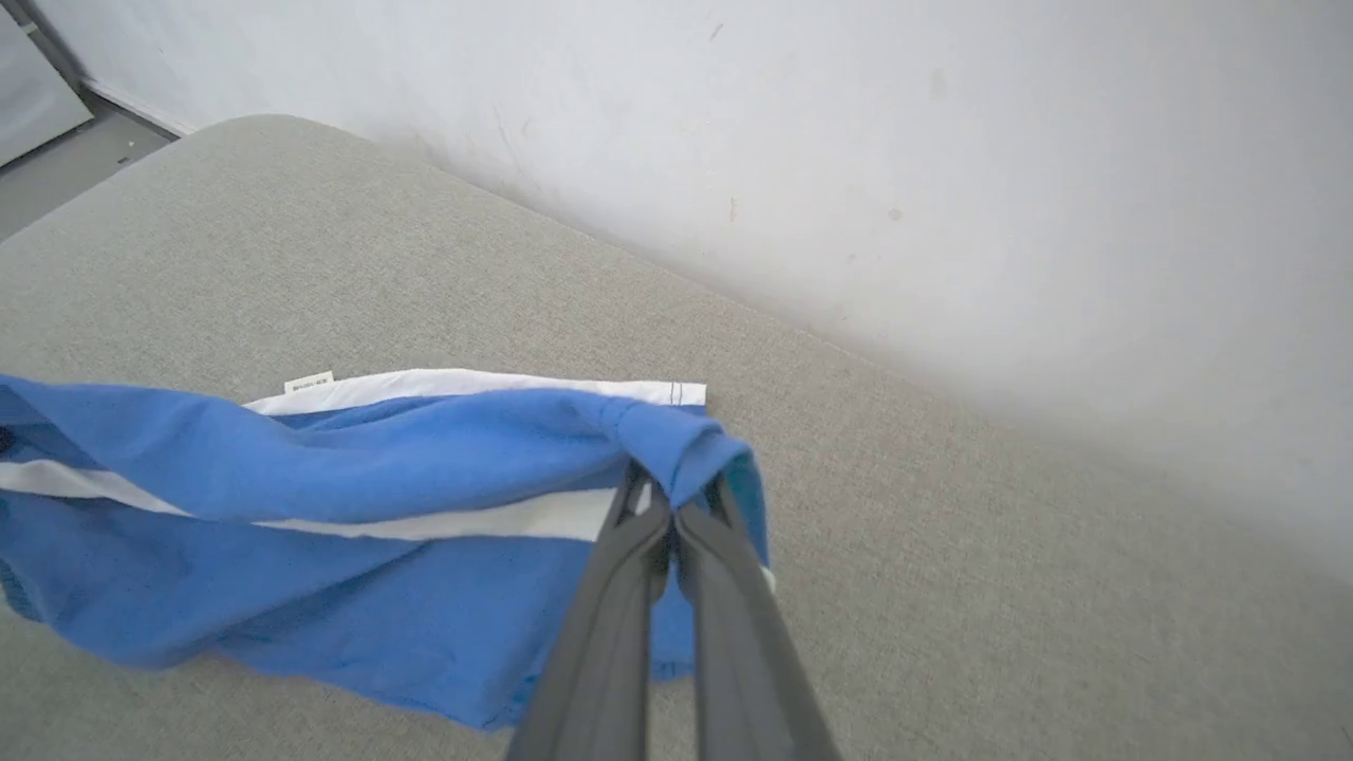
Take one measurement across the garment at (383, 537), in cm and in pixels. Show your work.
Real size ≈ 16.1 cm
Edges: (383, 375), (383, 701)
Size in pixels = 701 − 375 = 326 px
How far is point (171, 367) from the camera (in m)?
0.31
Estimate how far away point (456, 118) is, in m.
0.56
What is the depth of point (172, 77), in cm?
90.8
